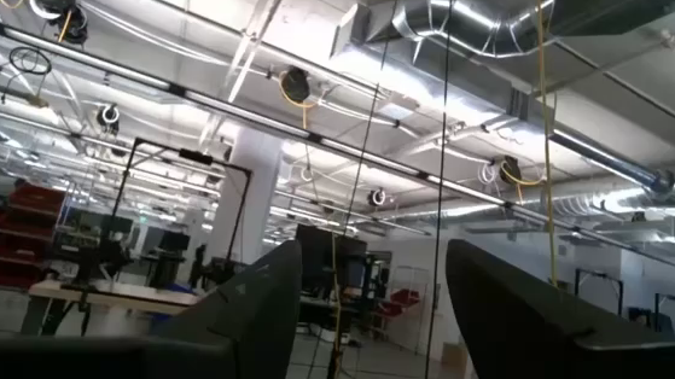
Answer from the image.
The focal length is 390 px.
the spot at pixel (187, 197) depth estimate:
170in.
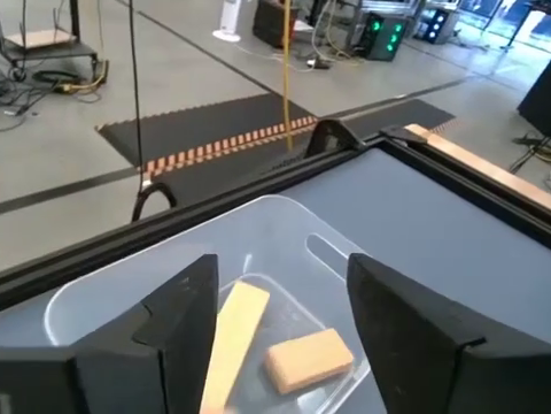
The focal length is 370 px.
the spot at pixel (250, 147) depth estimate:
85in.
